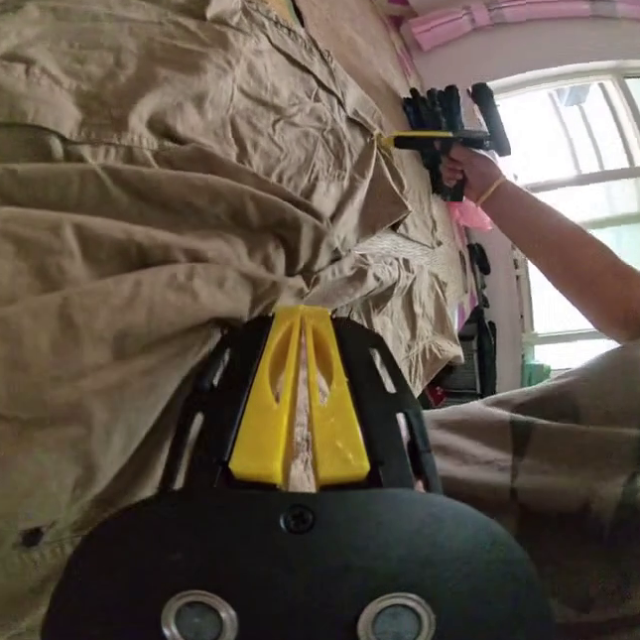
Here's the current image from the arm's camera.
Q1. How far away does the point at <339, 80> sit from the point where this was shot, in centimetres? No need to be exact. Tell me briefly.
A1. From where the picture was taken, the point at <339, 80> is about 35 centimetres away.

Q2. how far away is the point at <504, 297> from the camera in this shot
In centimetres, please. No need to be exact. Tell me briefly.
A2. The point at <504, 297> appears at a camera distance of 151 centimetres.

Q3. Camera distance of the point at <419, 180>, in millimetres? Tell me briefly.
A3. In camera coordinates, the point at <419, 180> has a depth of 677 millimetres.

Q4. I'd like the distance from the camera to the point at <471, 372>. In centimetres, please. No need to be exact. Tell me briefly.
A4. The point at <471, 372> appears at a camera distance of 142 centimetres.

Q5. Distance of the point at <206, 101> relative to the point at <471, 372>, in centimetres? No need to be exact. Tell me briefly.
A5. Taking depth into account, the point at <471, 372> and the point at <206, 101> are 163 centimetres apart.

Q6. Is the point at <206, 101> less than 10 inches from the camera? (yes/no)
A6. yes

